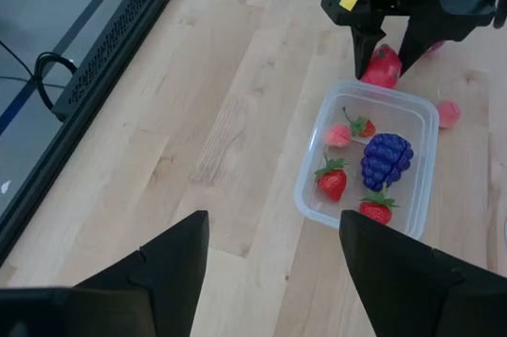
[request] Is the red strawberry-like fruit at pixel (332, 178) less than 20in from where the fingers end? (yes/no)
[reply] Yes
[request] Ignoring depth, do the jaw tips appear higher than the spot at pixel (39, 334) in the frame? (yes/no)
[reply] Yes
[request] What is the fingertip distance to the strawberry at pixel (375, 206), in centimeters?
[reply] Approximately 23.3cm
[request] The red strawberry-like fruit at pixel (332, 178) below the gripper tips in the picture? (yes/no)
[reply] No
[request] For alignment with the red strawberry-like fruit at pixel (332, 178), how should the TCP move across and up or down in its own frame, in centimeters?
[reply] Right 7.8cm, down 6.1cm
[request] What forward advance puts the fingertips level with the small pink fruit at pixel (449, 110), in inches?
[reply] Approximately 10.7in
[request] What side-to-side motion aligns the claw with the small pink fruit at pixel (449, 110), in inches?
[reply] Right 9.0in
